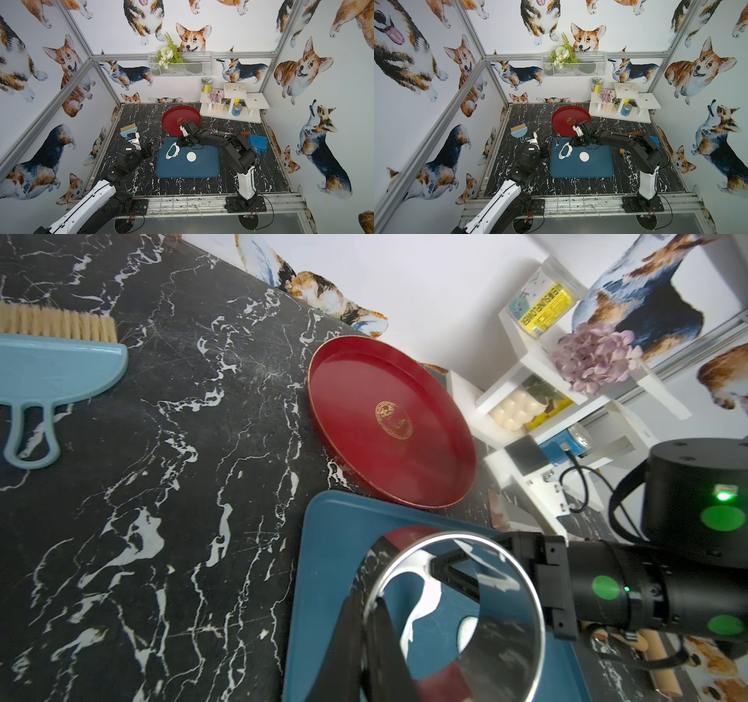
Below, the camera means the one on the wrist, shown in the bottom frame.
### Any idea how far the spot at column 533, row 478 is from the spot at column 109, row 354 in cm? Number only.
41.7

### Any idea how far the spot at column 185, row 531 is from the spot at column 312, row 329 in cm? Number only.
35.2

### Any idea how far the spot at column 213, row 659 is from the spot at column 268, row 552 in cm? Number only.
7.9

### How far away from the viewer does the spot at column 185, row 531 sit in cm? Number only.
21.9

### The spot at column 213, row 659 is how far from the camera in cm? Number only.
18.9

